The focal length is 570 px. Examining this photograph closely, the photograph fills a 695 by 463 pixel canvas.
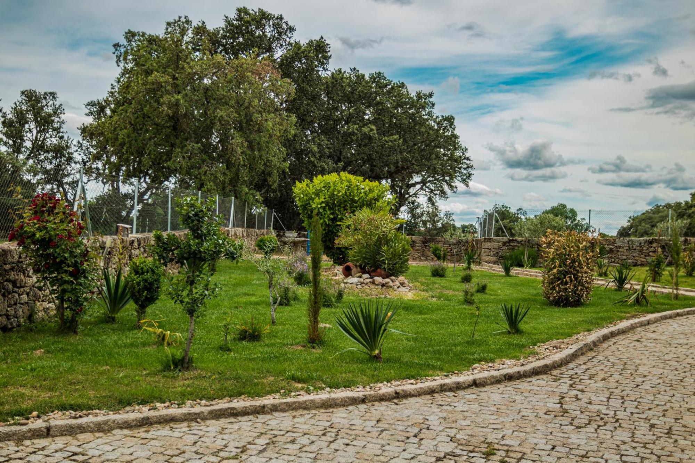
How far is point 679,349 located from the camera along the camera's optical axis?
28.7ft

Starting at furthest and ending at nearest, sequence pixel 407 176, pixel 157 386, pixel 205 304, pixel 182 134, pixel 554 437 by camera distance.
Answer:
1. pixel 407 176
2. pixel 182 134
3. pixel 205 304
4. pixel 157 386
5. pixel 554 437

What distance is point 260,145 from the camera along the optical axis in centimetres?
2688

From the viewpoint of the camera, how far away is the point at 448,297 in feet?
46.7

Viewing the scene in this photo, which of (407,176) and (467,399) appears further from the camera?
(407,176)

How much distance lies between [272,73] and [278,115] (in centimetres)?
207

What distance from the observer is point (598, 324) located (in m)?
10.5

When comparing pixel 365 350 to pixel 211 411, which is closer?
pixel 211 411

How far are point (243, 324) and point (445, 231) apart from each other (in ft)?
107

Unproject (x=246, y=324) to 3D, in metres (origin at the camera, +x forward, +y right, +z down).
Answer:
(8.67, -1.54, 1.42)

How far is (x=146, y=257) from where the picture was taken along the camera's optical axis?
13.6 metres

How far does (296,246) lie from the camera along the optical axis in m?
31.9

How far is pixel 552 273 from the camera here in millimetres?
12883

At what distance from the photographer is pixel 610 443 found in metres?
4.79

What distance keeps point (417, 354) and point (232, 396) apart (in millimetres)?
2964

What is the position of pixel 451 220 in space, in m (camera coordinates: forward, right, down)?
(40.69, 7.46, -0.80)

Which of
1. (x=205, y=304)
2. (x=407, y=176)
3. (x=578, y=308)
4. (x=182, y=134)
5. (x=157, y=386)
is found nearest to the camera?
(x=157, y=386)

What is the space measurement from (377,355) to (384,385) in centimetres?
114

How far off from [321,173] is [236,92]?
1052 cm

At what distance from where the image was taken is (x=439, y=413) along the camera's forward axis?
5539mm

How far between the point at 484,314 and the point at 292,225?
29.7 metres

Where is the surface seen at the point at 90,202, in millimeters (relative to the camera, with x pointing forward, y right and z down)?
(11867, -5381, -610)
